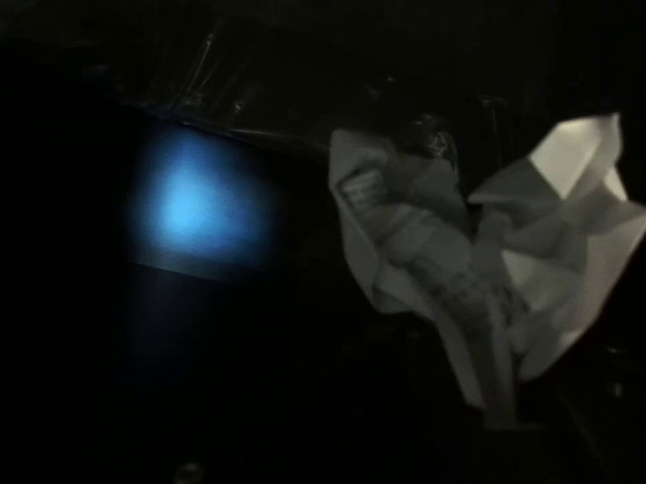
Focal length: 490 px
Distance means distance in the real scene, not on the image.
what is distance between pixel (265, 136) and pixel (517, 130)
224 mm
From this vantage point, how far off is pixel (517, 130)?
Maybe 436 mm.
What's the distance to pixel (194, 62) from the camera position?
Pixel (194, 62) sits about 385 mm away.
